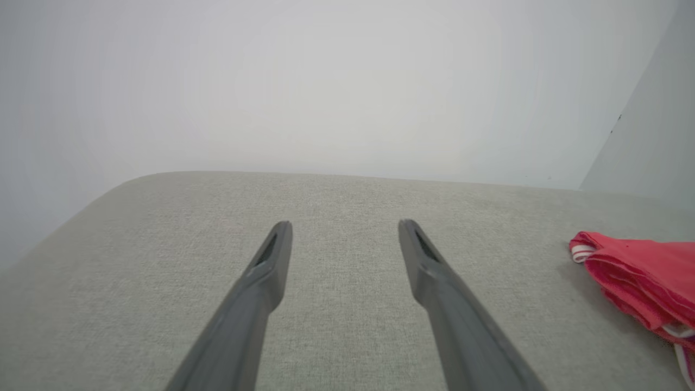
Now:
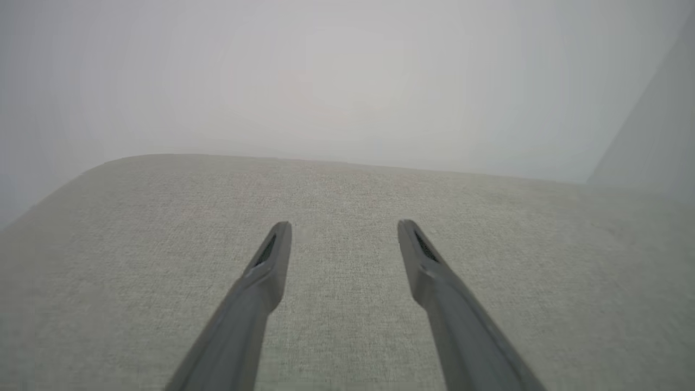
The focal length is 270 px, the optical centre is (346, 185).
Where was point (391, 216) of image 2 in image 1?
[385, 221]
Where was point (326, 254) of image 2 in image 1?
[327, 254]
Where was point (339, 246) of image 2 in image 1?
[338, 247]
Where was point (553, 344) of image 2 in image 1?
[523, 326]
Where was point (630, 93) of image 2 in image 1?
[616, 102]
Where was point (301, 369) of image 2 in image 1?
[305, 344]
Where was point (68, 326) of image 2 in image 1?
[113, 313]
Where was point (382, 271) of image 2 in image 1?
[375, 267]
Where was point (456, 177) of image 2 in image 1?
[448, 186]
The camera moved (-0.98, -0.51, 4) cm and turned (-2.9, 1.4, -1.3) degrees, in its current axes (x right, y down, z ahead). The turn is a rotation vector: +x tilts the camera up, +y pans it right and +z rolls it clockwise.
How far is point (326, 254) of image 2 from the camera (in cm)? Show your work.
In image 1: (327, 254)
Lens distortion: small
Corrected for the turn = (327, 254) rotated by (2.9, -1.4, 1.3) degrees = (319, 239)
Shift in y = 239 − 254 = -15 px
Pixels from centre = 239 − 185 = 54 px
Depth = (focal length × move down − pixels from centre × move ahead) ÷ shift = (270 × (-0.51) − 54 × 4) ÷ (-15) = (-137.7 − 216) ÷ (-15) = -353.7 ÷ (-15) = 23.6 cm
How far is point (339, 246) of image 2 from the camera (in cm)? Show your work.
In image 1: (338, 247)
Lens distortion: small
Corrected for the turn = (338, 247) rotated by (2.9, -1.4, 1.3) degrees = (330, 233)
Shift in y = 233 − 246 = -13 px
Pixels from centre = 233 − 185 = 48 px
Depth = (focal length × move down − pixels from centre × move ahead) ÷ shift = (270 × (-0.51) − 48 × 4) ÷ (-13) = (-137.7 − 192) ÷ (-13) = -329.7 ÷ (-13) = 25.4 cm
